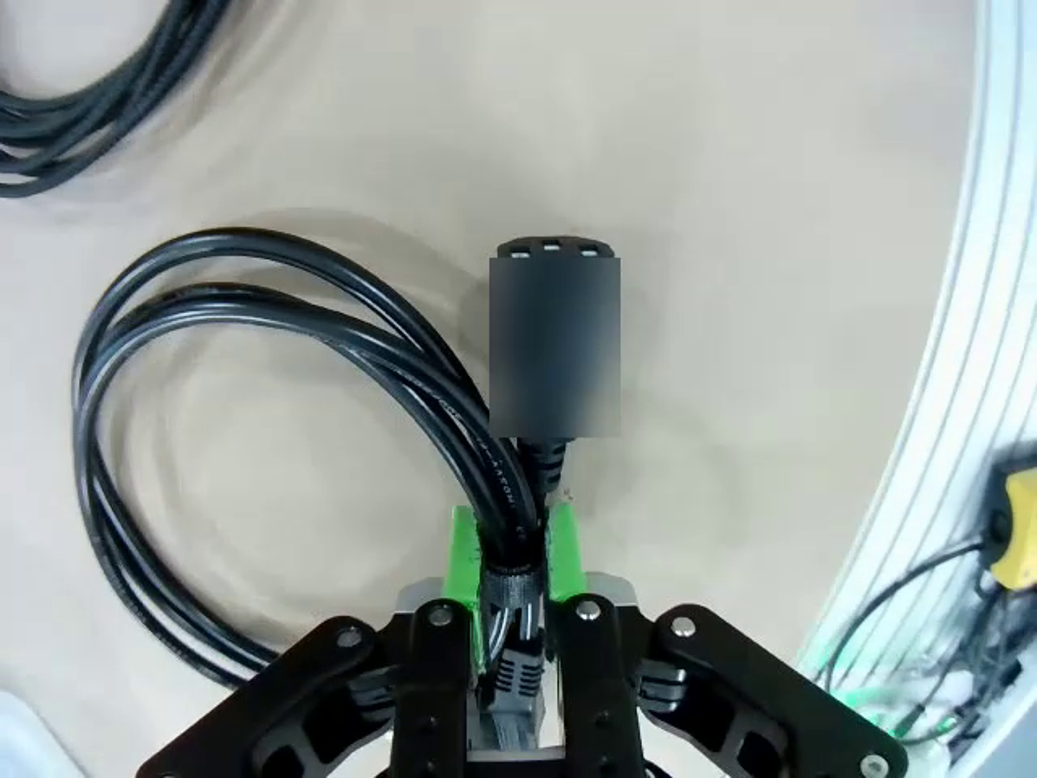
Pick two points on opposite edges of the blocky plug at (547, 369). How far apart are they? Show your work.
Actual size ≈ 2.6 cm
Edges: (490, 369), (619, 369)
Size in the image = 619 - 490 = 129 px
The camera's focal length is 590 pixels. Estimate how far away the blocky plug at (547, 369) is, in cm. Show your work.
Depth = focal length × actual size / size in the image = 590 × 2.6 / 129 = 11.9 cm
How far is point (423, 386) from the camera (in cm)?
12.7
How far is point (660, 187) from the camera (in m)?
0.13
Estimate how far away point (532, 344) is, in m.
0.11
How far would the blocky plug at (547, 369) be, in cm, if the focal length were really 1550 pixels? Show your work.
Depth = focal length × actual size / size in the image = 1550 × 2.6 / 129 = 31.2 cm
